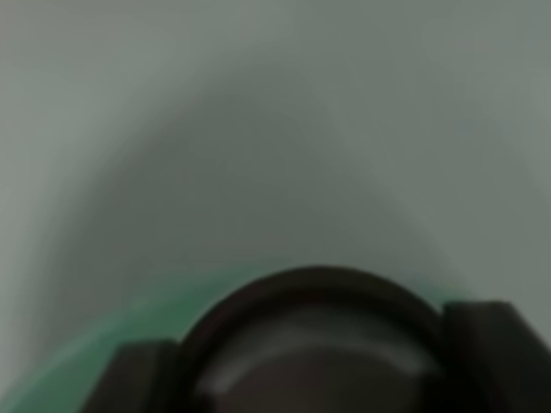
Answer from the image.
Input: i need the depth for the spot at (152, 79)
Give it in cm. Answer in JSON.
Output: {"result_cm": 22.9}
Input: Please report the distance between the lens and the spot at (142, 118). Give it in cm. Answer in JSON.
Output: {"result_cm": 22.9}
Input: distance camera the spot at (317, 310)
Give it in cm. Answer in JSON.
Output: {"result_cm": 11.5}
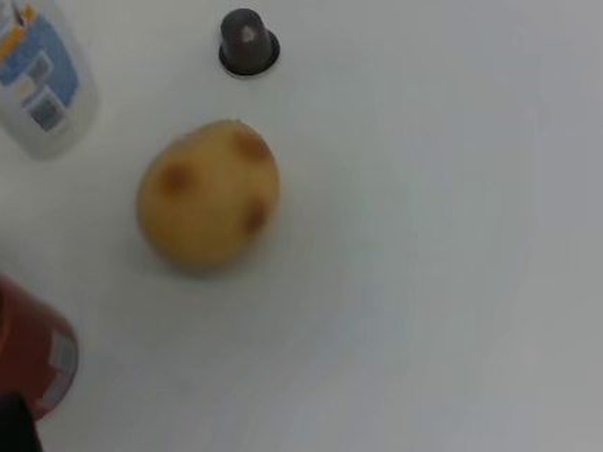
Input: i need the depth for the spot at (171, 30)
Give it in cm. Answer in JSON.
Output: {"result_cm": 50.0}
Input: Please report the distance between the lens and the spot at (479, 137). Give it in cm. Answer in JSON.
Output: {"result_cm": 45.7}
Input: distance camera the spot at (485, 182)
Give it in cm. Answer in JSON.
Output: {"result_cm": 44.7}
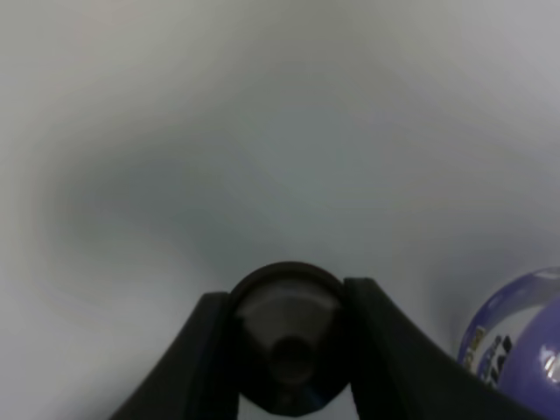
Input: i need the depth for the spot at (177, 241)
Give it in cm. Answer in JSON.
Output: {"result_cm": 15.8}
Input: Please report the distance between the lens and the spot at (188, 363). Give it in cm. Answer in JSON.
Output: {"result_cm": 9.0}
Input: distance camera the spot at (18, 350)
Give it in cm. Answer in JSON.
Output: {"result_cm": 15.4}
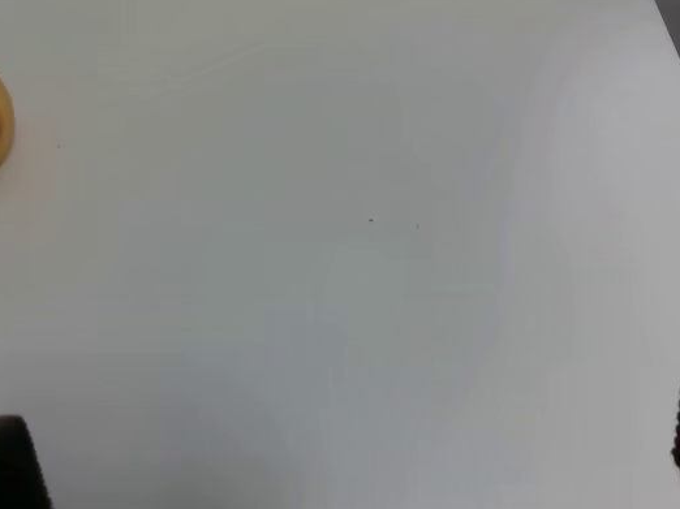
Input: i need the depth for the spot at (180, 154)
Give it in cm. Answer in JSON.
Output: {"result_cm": 44.6}
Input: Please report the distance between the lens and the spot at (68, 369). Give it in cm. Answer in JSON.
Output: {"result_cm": 37.2}
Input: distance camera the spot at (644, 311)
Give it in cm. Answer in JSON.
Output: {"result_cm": 40.5}
